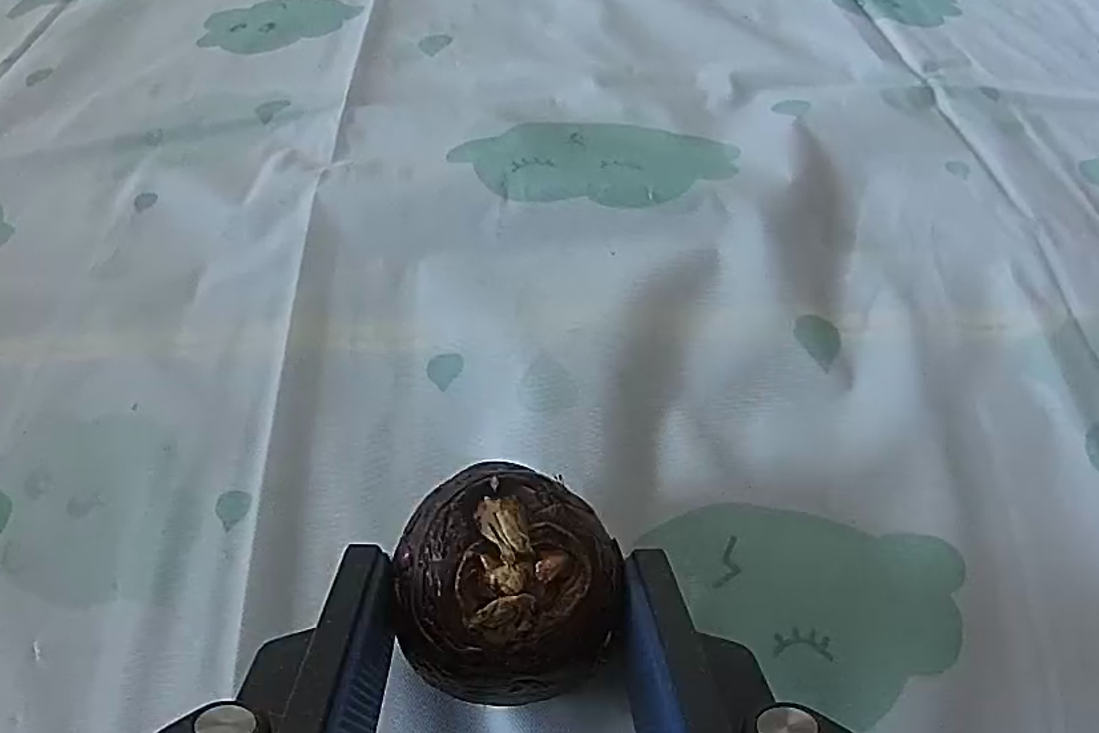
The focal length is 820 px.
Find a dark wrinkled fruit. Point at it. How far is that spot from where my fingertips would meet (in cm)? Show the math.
Where the fingertips would meet: at (506, 583), depth ≈ 12.9 cm
Dark wrinkled fruit: at (508, 576), depth ≈ 10.9 cm
Ahead = object depth - fingertip depth = 10.9 - 12.9 = -2.0 cm
Right of the fingertips ≈ 0.0 cm
Down from the fingertips ≈ -0.7 cm
Distance = √(ahead² + right² + down²) = √((-2.0)² + 0.0² + (-0.7)²) = 2.1 cm
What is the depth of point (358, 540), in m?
0.14
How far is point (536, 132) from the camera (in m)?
0.22
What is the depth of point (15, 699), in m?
0.12
